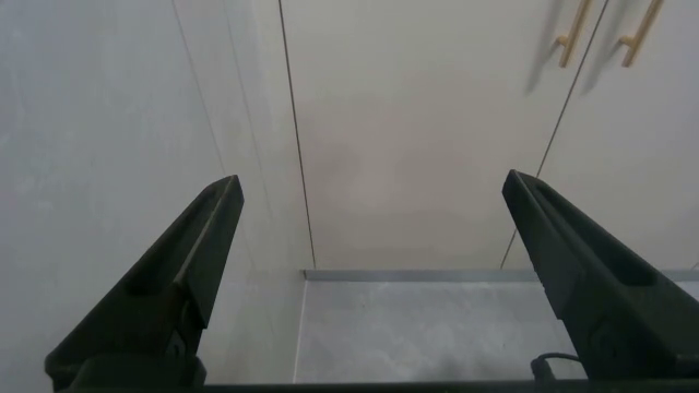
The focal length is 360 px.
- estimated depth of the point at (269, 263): 47.3 cm
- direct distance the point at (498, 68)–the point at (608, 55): 14.3 cm
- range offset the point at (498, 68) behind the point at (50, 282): 33.4 cm
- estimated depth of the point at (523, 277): 83.3 cm
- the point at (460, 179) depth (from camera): 59.3 cm
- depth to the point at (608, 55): 45.9 cm
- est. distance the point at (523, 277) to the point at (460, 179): 39.7 cm
